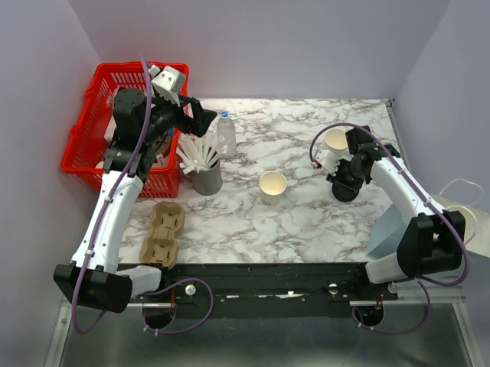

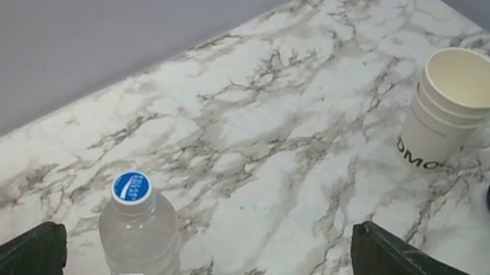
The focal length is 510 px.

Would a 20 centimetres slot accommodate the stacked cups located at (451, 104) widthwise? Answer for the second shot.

Yes

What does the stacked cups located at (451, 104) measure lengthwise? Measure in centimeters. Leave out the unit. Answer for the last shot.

14.2

